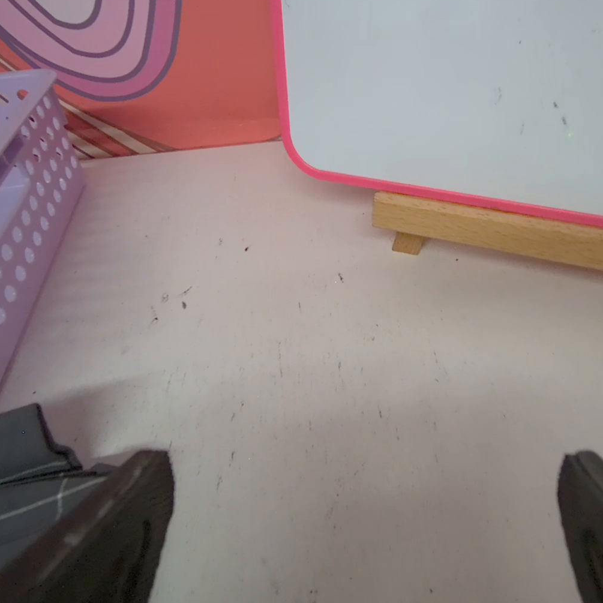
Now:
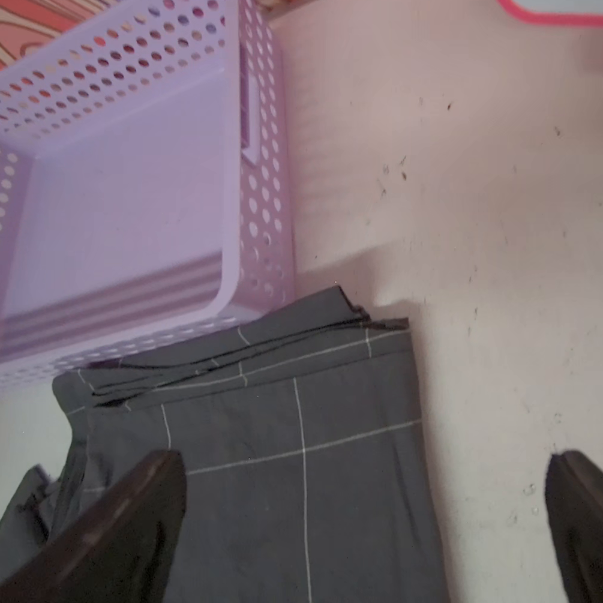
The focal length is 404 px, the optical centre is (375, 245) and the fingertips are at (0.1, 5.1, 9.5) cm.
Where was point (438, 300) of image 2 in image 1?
[189, 443]
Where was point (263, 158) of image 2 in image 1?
[1, 256]
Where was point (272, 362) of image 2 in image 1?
out of view
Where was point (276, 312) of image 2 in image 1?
out of view
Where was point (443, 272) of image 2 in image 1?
[202, 407]
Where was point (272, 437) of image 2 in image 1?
out of view
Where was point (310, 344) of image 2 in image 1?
out of view
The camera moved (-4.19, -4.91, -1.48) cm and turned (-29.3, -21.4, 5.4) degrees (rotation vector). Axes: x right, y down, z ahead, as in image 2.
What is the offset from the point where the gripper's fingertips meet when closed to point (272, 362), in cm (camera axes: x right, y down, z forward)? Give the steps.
Same point in image 1: out of view, so can't triangulate
Estimated depth ≈ 24.8 cm
Right of the camera ≈ -6.3 cm
Down from the camera ≈ 6.7 cm
From the fingertips = (right, down, depth) - fingertips = (-6.3, 6.7, 24.8) - (0.1, 5.1, 9.5) = (-6.4, 1.6, 15.3) cm
Would closing now pinch that exact spot? no
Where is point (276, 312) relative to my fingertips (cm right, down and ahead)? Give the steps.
Same point in image 1: out of view, so can't triangulate
Estimated depth ≈ 23.5 cm
Right of the camera ≈ -5.8 cm
Down from the camera ≈ 3.7 cm
From the fingertips = (right, down, depth) - fingertips = (-5.8, 3.7, 23.5) - (0.1, 5.1, 9.5) = (-5.9, -1.4, 14.0) cm
Would closing now pinch that exact spot? no
